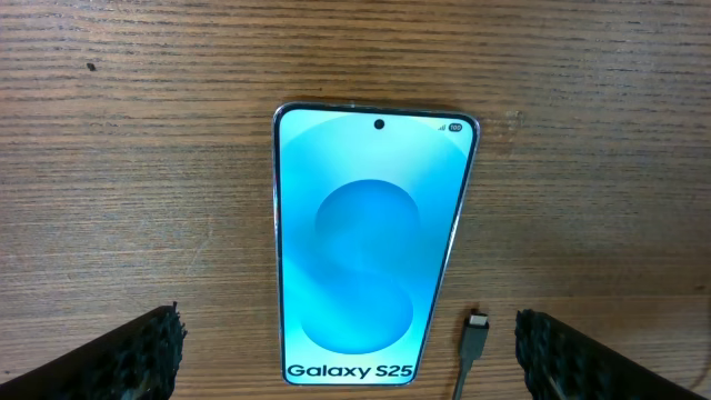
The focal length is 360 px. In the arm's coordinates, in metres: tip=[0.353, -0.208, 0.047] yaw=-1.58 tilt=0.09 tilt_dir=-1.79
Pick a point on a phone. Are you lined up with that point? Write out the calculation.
Phone: at (361, 222)
Going straight down, the gripper lands at: (342, 229)
Error right in the image ≈ 0.007 m
Error up in the image ≈ 0.002 m
Image right, in the arm's axes = (cos(yaw), sin(yaw)) = (cos(-1.58), sin(-1.58)) = (-0.009, -1.000)
Image up, in the arm's axes = (-sin(yaw), cos(yaw)) = (1.000, -0.009)
Move = error right · image right + error up · image up = 0.007 · (-0.009, -1.000) + 0.002 · (1.000, -0.009) = (0.002, -0.007) m
New position = tip + move = (0.353, -0.208) + (0.002, -0.007) = (0.355, -0.215) m
Distance to move = √(0.002² + (-0.007)²) = 0.007 m
Lined up (within 0.02 m)? 0.007 < 0.02, so yes
